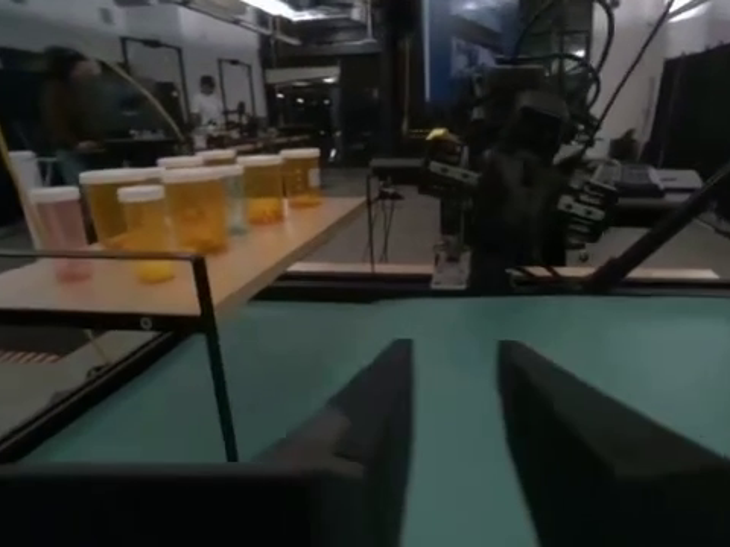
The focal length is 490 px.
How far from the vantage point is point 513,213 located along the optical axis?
0.41m

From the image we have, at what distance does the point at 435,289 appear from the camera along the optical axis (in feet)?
2.25

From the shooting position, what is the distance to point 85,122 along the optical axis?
13.060ft

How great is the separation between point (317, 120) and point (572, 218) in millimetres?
4726

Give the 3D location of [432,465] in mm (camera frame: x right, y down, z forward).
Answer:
(51, 144, 363)

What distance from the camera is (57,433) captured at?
1.462 feet

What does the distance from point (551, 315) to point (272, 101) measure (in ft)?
15.53

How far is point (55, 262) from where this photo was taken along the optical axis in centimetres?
36.4

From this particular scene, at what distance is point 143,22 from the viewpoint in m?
4.60

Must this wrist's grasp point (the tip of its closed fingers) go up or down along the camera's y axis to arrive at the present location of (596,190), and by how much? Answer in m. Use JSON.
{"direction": "up", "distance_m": 0.098}

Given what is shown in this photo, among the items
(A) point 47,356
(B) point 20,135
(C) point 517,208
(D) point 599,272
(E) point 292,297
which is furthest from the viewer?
(B) point 20,135

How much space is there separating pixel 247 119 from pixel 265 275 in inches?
192.10

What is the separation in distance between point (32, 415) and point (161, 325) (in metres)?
0.25

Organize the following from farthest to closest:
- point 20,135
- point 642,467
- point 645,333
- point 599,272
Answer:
point 20,135 > point 599,272 > point 645,333 > point 642,467

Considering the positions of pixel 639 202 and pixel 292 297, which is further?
pixel 639 202

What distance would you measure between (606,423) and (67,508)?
0.200 feet

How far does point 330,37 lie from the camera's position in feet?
15.32

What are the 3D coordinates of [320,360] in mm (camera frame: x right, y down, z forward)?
(-47, 95, 543)

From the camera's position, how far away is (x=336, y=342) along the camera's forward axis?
58.2 cm

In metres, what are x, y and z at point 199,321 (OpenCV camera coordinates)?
(-0.090, 0.027, 0.281)

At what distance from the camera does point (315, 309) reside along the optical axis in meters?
0.69

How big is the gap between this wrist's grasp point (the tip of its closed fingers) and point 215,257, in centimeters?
32.1

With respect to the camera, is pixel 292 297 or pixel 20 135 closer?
pixel 292 297

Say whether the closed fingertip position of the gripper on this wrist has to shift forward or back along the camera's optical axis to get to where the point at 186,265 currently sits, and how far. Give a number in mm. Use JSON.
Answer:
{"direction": "forward", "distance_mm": 272}

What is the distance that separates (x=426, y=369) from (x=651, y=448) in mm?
455

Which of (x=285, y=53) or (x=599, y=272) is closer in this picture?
(x=599, y=272)

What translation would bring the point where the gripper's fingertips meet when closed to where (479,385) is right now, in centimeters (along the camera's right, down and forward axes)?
(9.1, 8.8, 35.8)
